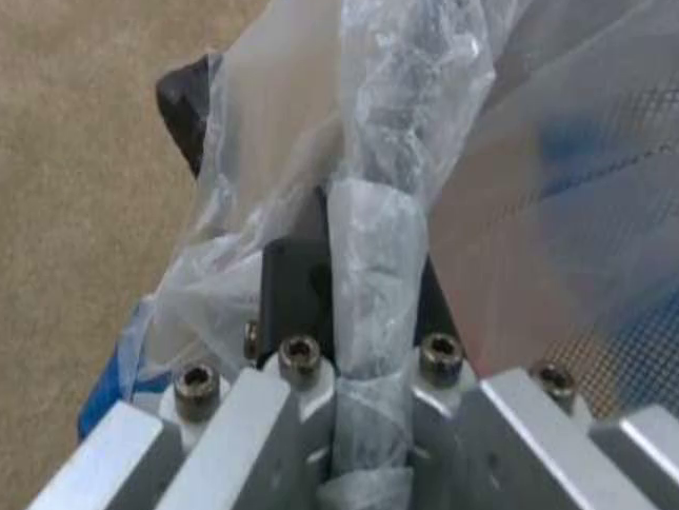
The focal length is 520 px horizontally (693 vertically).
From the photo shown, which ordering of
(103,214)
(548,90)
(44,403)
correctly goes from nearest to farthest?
(548,90) < (44,403) < (103,214)

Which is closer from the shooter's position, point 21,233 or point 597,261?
point 597,261

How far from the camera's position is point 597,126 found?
0.623ft

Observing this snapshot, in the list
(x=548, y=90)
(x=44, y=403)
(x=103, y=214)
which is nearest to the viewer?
(x=548, y=90)

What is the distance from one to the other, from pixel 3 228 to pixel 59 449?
0.525ft

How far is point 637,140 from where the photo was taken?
19.2 centimetres

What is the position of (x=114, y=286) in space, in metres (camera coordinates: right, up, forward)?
(-0.199, -0.021, 0.434)

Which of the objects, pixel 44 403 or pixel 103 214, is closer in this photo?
pixel 44 403

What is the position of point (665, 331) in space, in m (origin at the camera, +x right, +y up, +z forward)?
(0.124, -0.022, 0.208)

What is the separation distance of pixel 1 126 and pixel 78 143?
0.231ft

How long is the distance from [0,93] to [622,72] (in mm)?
528

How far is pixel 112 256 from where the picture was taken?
17.53 inches

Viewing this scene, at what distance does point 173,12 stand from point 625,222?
57.2 centimetres

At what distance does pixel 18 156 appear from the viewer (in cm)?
45.1

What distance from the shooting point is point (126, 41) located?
57.0 cm

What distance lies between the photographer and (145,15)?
0.603m

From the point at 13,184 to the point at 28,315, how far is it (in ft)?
0.343

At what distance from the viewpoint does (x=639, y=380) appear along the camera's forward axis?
21.7 cm

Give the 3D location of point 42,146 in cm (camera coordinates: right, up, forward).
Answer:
(-28.6, 7.8, 46.5)

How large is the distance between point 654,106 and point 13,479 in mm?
407

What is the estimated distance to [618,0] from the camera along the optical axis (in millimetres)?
159

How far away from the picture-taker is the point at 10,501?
1.111 ft

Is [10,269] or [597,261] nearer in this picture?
[597,261]
